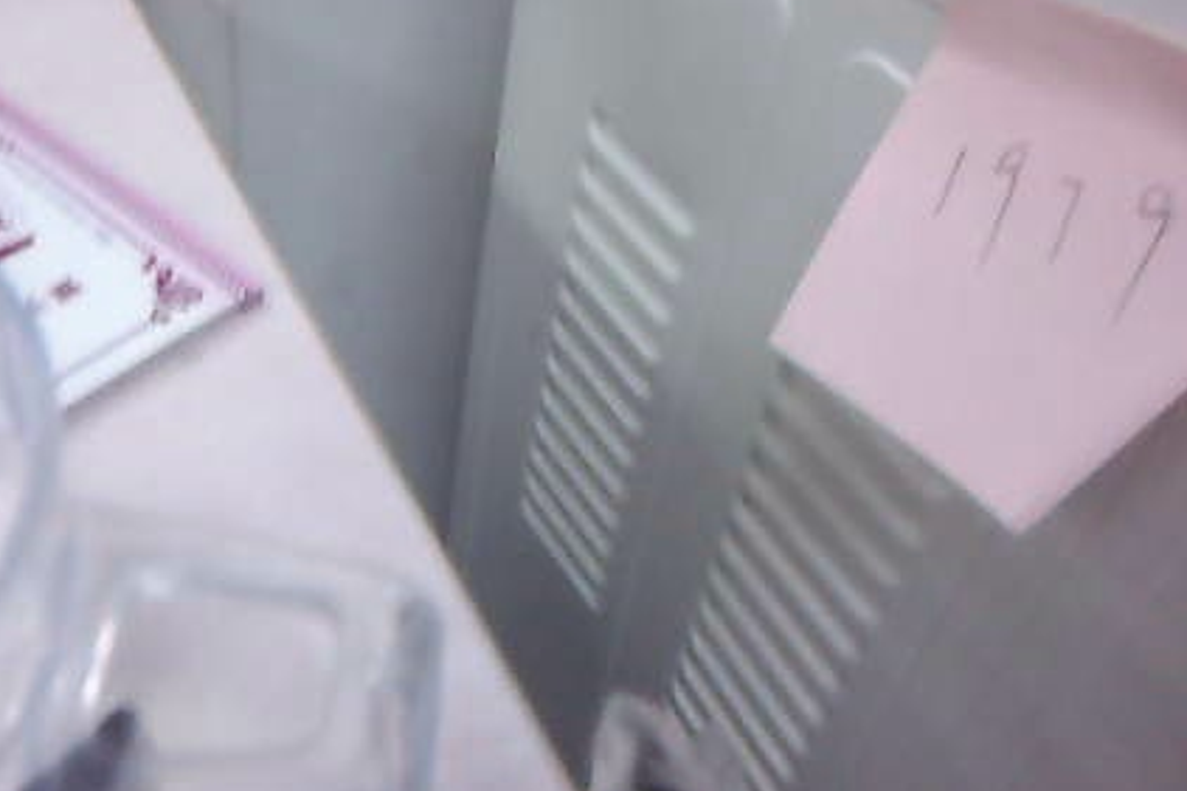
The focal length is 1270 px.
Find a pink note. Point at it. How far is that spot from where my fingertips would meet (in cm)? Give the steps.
Where the fingertips would meet: at (371, 757), depth ≈ 9.5 cm
Pink note: at (1087, 206), depth ≈ 19.2 cm
Ahead = object depth - fingertip depth = 19.2 - 9.5 = 9.7 cm
Right of the fingertips ≈ 9.8 cm
Down from the fingertips ≈ -4.4 cm
Distance = sqrt(ahead^2 + right^2 + down^2) = sqrt(9.7^2 + 9.8^2 + (-4.4)^2) = 14.5 cm
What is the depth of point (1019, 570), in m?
0.239
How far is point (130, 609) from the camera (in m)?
0.186
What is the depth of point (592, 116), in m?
0.331
